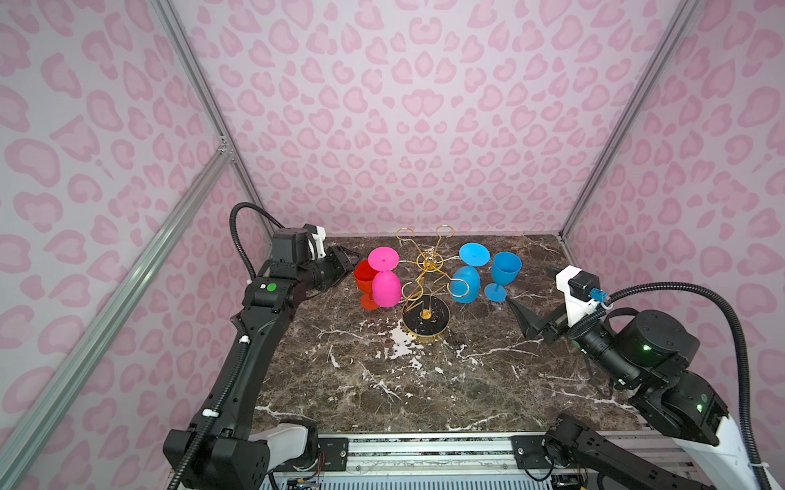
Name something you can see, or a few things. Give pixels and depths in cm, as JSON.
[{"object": "pink plastic wine glass", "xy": [386, 293], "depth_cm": 86.6}, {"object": "gold wire glass rack", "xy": [425, 314], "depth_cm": 97.4}]
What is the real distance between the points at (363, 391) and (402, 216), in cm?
65.1
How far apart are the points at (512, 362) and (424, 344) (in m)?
0.26
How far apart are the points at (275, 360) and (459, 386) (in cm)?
54.0
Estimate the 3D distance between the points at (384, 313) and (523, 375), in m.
0.45
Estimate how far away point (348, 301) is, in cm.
103.5
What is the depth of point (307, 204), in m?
1.15
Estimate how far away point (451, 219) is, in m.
1.21
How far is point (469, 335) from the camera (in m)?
0.95
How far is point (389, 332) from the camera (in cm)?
96.4
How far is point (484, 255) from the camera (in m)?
0.76
